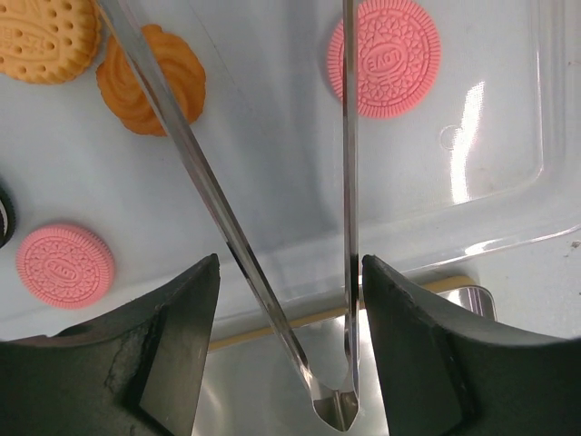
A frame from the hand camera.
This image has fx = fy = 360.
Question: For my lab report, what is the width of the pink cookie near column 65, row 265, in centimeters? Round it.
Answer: 4 centimeters

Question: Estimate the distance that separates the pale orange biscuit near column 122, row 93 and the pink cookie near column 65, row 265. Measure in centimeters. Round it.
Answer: 9 centimeters

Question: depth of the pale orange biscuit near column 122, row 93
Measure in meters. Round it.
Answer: 0.13 meters

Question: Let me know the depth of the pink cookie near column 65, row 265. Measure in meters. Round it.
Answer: 0.17 meters

